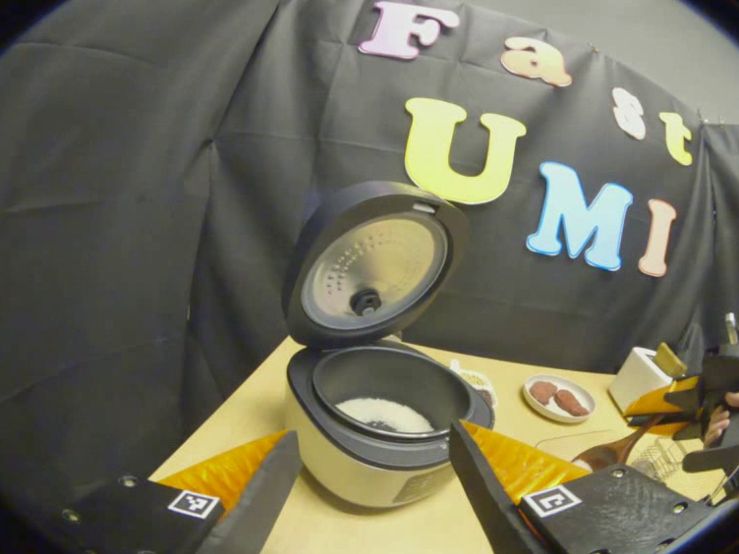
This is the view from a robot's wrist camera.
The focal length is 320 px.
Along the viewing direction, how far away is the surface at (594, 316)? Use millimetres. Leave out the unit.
911
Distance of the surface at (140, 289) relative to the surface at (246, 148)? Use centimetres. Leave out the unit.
56.7
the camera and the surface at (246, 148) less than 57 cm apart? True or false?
false
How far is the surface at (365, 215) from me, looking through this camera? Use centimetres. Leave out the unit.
33.3
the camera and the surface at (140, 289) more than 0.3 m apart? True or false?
true
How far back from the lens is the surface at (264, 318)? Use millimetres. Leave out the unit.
981
